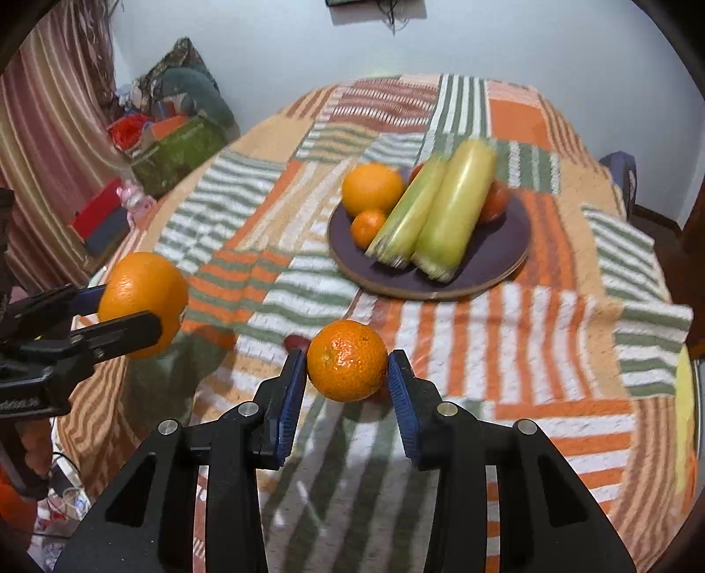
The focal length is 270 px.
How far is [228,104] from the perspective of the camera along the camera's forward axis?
1196mm

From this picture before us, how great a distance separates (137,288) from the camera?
0.371 feet

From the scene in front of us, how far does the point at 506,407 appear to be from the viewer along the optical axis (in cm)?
12.6

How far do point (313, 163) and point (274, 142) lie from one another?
96 millimetres

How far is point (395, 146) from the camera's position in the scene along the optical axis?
0.369 meters

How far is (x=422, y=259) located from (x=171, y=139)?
1.476 metres

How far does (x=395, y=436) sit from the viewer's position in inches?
5.40

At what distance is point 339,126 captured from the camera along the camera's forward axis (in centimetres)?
39.7

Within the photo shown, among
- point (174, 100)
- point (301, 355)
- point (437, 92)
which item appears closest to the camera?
point (301, 355)

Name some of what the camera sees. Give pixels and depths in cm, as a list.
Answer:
- big orange (143,303): 11.4 cm
- mandarin (347,361): 10.9 cm

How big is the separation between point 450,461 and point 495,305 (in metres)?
0.139

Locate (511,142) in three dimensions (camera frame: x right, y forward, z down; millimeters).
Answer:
(255, 313, -230)

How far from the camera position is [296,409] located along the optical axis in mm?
89

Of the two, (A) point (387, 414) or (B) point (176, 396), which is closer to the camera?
(A) point (387, 414)

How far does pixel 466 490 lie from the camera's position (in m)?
0.045

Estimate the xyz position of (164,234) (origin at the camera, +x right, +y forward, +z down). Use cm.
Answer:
(-25.4, 31.7, -8.2)

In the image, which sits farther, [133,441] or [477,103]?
[477,103]

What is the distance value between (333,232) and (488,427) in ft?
0.711
